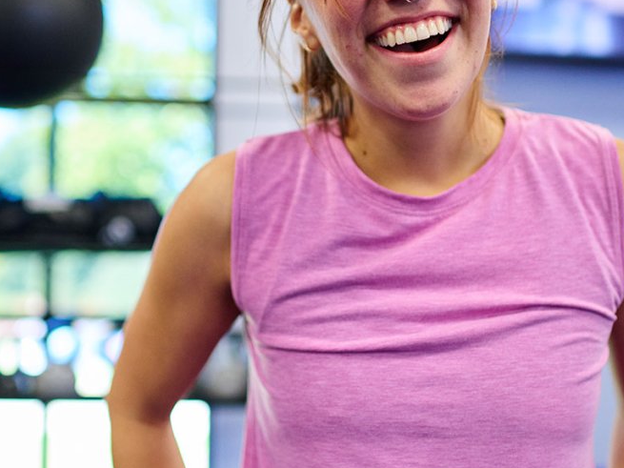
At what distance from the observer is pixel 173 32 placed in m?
4.12

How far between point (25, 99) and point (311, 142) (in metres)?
1.52

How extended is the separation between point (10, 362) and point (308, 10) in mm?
2906

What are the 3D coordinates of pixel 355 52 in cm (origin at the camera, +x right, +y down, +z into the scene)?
(4, -18, 86)

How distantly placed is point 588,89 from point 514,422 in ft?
10.0

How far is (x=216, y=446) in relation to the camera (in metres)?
3.69

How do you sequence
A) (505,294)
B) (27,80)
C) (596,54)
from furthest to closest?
(596,54) → (27,80) → (505,294)

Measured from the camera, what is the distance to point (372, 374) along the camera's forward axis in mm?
852

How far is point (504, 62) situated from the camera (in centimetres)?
364

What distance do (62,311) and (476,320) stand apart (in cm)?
329

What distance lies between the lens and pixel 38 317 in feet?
11.9

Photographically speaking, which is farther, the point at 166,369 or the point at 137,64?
the point at 137,64

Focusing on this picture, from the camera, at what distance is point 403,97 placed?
0.85 m

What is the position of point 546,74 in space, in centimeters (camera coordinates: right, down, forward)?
(96, -65, 365)

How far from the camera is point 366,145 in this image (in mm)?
962

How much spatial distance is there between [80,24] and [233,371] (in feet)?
4.97

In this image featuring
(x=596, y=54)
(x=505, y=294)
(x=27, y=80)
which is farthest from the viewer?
(x=596, y=54)

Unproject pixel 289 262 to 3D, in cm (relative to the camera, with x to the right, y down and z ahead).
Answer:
(-2, 3, 90)

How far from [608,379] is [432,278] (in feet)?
9.36

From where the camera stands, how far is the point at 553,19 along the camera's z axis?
354 cm

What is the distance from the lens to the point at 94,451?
3.84 meters

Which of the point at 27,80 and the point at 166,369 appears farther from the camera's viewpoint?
the point at 27,80

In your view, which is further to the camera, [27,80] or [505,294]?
[27,80]
